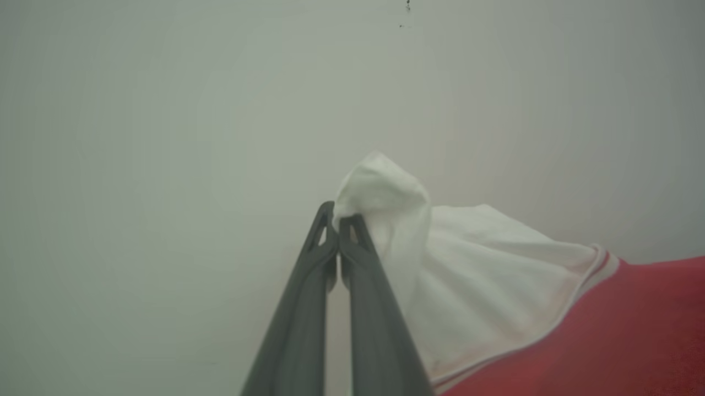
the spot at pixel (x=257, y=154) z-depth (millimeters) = 259
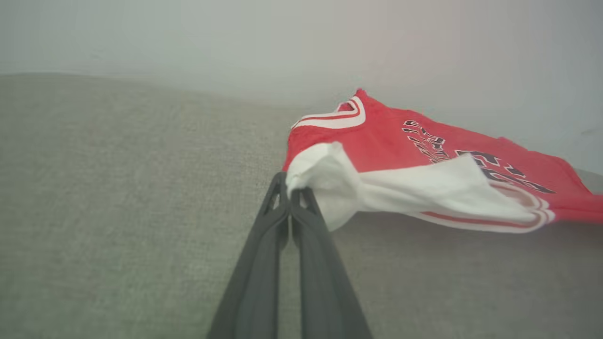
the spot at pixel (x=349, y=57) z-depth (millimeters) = 408
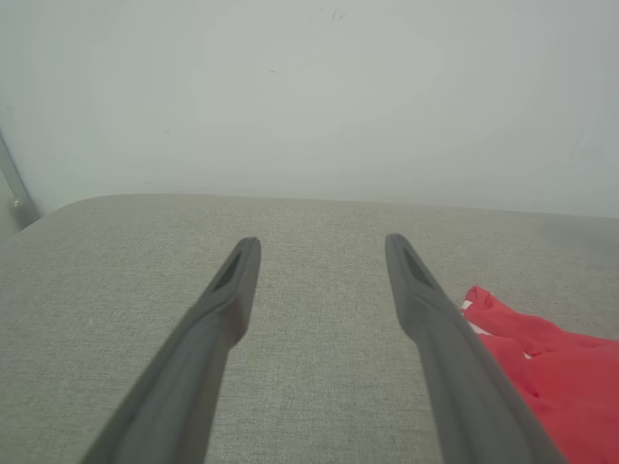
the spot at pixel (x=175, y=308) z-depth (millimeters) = 288
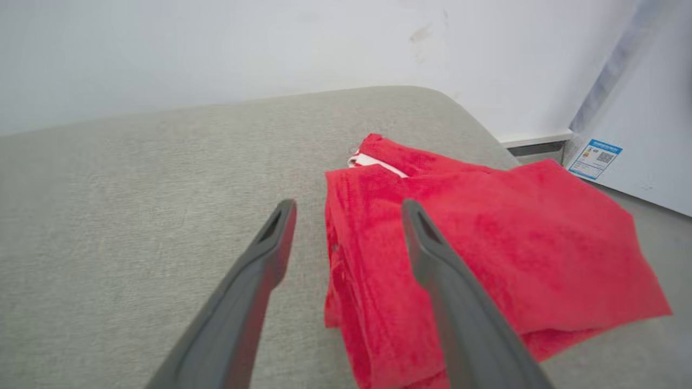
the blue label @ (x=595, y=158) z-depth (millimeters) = 617
